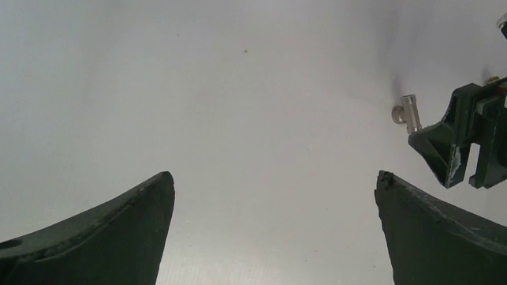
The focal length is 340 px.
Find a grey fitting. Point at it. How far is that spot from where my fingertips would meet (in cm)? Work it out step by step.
Where the fingertips would meet: at (275, 179), depth ~ 14.9 cm
Grey fitting: at (405, 113), depth ~ 46.0 cm
Ahead = object depth - fingertip depth = 46.0 - 14.9 = 31.1 cm
Right of the fingertips ~ 17.4 cm
Down from the fingertips ~ -5.2 cm
Total distance = sqrt(ahead**2 + right**2 + down**2) = sqrt(31.1**2 + 17.4**2 + (-5.2)**2) = 36.0 cm
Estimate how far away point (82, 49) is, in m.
0.303
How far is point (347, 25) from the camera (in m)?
0.433
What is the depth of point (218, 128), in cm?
36.1
